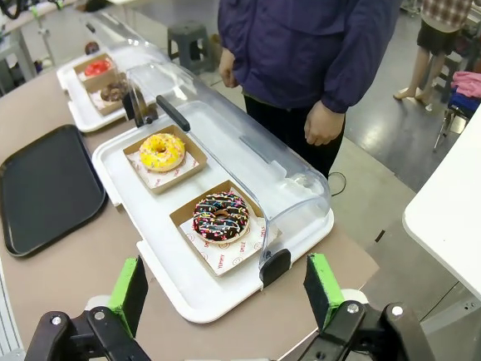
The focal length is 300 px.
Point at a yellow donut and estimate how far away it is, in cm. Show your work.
Location: (162, 150)
Edge pixels: (139, 152), (184, 152)
Span in the image = 184 − 139 = 45 px
Real span ≈ 9.4 cm
Distance = focal length × real span ÷ span in the image = 300 × 9.4 ÷ 45 = 62.7 cm
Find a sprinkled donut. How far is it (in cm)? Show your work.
Location: (221, 219)
Edge pixels: (193, 217), (248, 217)
Span in the image = 248 − 193 = 55 px
Real span ≈ 9.0 cm
Distance = focal length × real span ÷ span in the image = 300 × 9.0 ÷ 55 = 49.1 cm
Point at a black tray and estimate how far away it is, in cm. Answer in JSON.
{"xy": [51, 190], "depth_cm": 57.4}
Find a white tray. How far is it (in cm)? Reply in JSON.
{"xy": [203, 296], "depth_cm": 42.9}
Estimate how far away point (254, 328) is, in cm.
39.9
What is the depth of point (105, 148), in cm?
62.7
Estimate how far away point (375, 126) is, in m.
2.085
